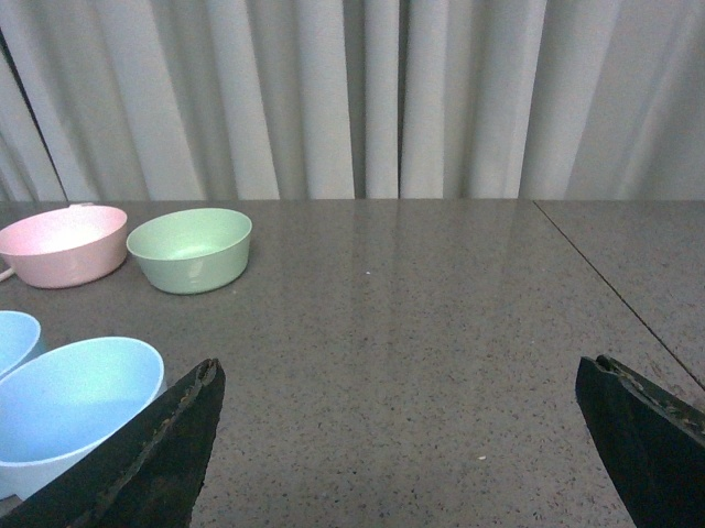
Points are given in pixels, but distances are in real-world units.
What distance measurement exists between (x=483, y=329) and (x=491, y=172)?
326 millimetres

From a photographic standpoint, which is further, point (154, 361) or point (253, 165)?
point (253, 165)

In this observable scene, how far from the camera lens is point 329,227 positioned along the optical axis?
21.54 inches

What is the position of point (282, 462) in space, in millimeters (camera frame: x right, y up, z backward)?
(-41, -113, -254)

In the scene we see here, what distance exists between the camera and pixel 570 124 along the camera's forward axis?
0.581 m

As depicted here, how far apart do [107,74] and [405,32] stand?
1.257 ft

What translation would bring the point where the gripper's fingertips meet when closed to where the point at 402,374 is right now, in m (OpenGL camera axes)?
(0.028, -0.054, -0.215)

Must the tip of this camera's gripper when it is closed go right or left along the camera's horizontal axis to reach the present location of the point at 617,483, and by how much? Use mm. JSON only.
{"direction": "right", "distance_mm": 45}

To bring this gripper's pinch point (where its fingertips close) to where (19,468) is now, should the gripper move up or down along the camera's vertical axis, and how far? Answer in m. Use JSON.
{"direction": "down", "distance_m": 0.052}

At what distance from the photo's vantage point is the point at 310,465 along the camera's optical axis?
0.252 metres

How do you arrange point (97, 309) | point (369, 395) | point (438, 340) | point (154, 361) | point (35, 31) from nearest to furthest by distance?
point (154, 361) < point (369, 395) < point (438, 340) < point (97, 309) < point (35, 31)

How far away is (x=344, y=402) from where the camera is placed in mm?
294

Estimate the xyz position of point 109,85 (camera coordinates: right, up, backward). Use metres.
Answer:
(-0.317, 0.240, -0.566)

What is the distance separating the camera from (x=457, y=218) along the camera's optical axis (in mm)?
570

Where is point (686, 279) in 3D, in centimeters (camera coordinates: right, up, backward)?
(33.2, -1.1, -43.2)

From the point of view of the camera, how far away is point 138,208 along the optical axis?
61.5 cm

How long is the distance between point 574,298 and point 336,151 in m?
0.354

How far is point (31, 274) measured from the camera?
1.333 ft

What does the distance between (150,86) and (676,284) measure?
0.636 metres

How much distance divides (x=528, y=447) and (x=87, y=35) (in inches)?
25.41

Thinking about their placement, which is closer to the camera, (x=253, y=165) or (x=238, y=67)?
(x=238, y=67)

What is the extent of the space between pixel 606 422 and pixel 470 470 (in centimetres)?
18.0

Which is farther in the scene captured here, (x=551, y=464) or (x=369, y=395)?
(x=369, y=395)

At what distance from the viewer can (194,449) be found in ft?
0.277

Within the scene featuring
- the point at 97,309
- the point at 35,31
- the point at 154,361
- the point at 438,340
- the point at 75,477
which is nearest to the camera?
the point at 75,477

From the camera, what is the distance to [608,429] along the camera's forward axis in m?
0.089

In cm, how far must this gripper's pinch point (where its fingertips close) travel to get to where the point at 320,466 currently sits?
17.9
